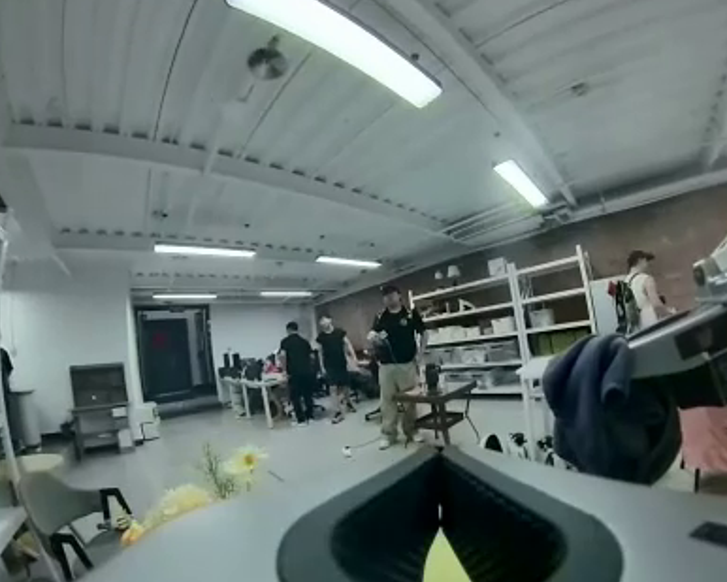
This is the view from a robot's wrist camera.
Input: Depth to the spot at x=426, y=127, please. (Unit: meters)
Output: 2.253 meters
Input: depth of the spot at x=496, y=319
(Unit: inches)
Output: 168.3 inches
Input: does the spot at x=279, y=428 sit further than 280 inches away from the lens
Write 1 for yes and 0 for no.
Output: 0
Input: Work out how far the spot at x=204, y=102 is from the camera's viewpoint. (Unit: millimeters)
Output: 1780 millimeters
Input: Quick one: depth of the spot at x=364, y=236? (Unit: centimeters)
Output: 472.0 centimeters
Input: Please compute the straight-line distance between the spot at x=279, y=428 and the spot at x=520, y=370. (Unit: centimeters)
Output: 382.8 centimeters
